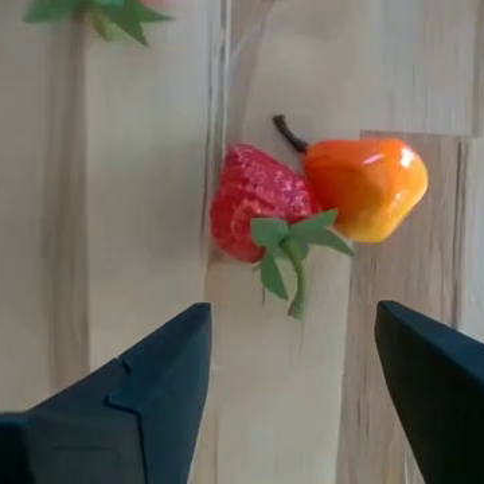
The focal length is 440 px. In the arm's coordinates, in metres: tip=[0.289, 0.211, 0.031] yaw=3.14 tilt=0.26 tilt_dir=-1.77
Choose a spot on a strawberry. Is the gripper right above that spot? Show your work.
Strawberry: at (254, 202)
Where the gripper would land: (284, 285)
Offset right in the image ≈ -0.012 m
Offset up in the image ≈ 0.029 m
Image right, in the arm's axes = (cos(yaw), sin(yaw)) = (cos(3.14), sin(3.14)) = (-1.000, 0.002)
Image up, in the arm's axes = (-sin(yaw), cos(yaw)) = (-0.002, -1.000)
Move = offset right × image right + offset up × image up = -0.012 × (-1.000, 0.002) + 0.029 × (-0.002, -1.000) = (0.012, -0.029) m
New position = tip + move = (0.289, 0.211) + (0.012, -0.029) = (0.301, 0.182) m
Length of the move = √(0.012² + (-0.029)²) = 0.031 m
Lined up (within 0.02 m)? 0.031 ≥ 0.02, so no
